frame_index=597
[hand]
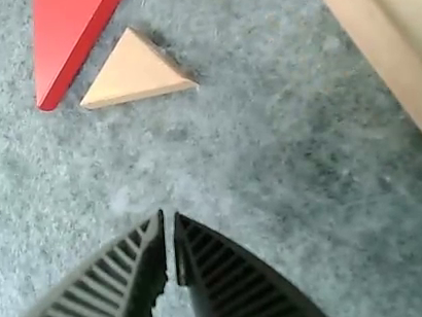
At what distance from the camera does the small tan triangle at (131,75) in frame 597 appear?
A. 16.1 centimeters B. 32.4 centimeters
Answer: A
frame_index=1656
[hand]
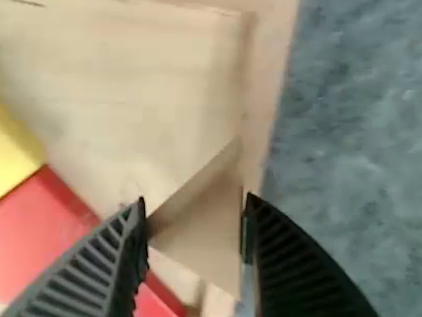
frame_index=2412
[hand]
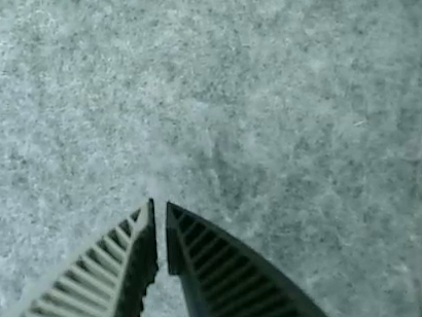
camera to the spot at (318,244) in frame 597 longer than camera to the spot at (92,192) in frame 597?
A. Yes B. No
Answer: B
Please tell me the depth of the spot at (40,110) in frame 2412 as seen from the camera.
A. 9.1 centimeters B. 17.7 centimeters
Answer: B
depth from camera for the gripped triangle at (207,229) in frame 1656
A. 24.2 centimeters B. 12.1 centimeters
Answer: B
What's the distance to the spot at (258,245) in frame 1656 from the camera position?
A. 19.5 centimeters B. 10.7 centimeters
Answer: B
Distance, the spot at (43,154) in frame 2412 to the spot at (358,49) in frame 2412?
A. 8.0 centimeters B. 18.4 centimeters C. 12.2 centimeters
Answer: C
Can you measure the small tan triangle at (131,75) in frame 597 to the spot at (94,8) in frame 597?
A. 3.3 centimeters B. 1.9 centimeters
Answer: A
